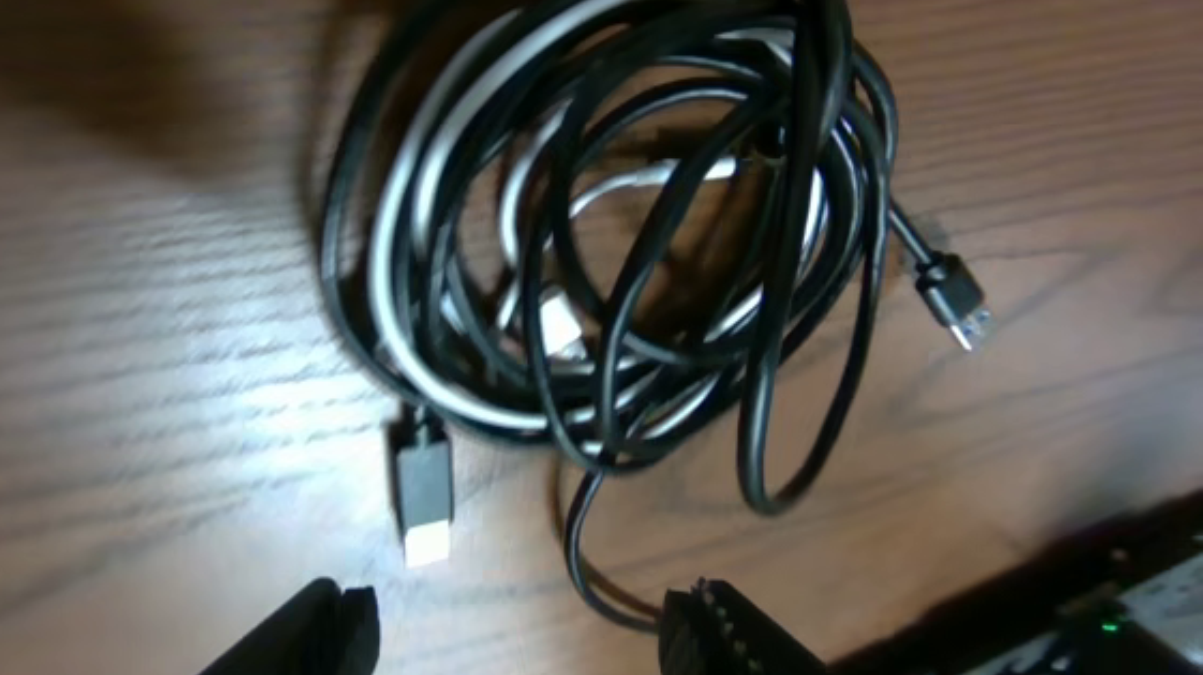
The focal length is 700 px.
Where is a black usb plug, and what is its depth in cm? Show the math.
Position in the image: (423, 487)
Edge pixels: (395, 488), (451, 488)
Span in the image = 451 - 395 = 56 px
Actual span ≈ 1.4 cm
Distance = focal length × actual span / span in the image = 700 × 1.4 / 56 = 17.5 cm
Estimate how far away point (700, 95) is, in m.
0.137
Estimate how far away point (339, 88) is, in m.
0.127
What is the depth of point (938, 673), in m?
0.344
